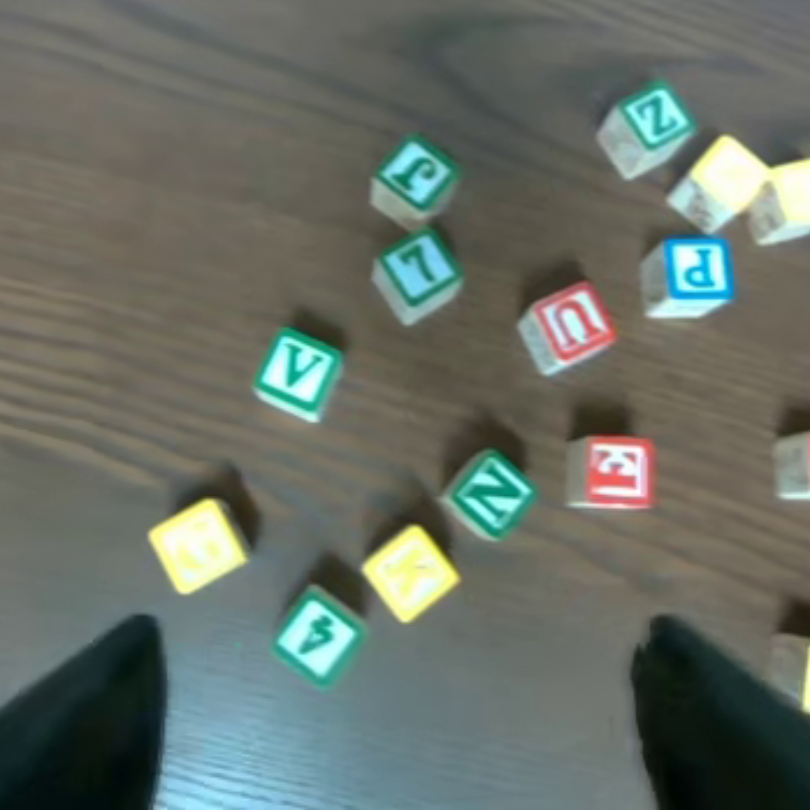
1. Quick check: fingertips to the yellow cube seen at (196, 539), along the approach axis, how far?
About 18.5 centimetres
2. need to line the fingers up with the yellow cube seen at (196, 539), which way, left or right?
Left
